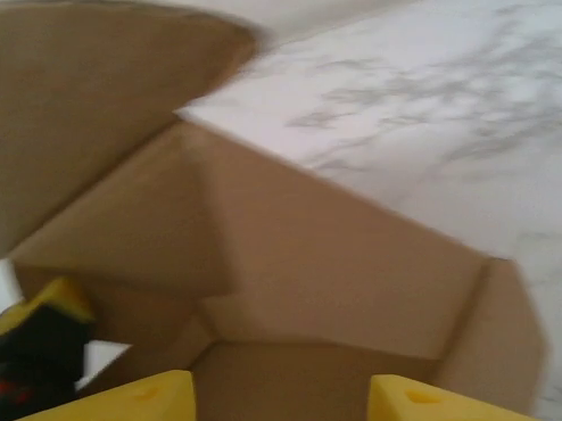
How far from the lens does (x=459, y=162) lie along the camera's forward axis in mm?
399

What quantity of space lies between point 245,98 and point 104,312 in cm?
37.2

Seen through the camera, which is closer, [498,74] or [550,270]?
[550,270]

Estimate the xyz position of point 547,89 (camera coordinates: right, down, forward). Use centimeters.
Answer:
(23.9, -10.8, 40.1)

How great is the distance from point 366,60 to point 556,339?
374mm

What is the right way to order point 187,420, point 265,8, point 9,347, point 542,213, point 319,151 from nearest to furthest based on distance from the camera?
1. point 187,420
2. point 9,347
3. point 542,213
4. point 319,151
5. point 265,8

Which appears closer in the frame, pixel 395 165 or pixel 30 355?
pixel 30 355

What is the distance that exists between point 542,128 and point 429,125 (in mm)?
97

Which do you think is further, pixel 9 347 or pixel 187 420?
pixel 9 347

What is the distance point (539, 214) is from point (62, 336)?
35.3 centimetres

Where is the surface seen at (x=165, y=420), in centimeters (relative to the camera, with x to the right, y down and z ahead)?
(-1.9, 3.5, 7.3)

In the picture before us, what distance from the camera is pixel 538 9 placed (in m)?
0.46

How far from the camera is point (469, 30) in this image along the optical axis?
0.49 metres

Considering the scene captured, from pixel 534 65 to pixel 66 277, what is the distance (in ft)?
1.46

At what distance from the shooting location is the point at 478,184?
377 mm

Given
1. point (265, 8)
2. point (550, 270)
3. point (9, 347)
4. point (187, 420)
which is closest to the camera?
point (187, 420)

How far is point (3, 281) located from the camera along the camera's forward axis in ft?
2.05

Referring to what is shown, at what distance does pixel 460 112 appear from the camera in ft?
1.42

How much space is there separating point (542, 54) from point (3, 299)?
70.1 cm

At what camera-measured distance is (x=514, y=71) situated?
431mm

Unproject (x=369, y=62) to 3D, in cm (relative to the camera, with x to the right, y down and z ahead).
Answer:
(10.5, -17.7, 53.8)

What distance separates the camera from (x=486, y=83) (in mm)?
437

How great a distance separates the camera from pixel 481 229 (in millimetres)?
353
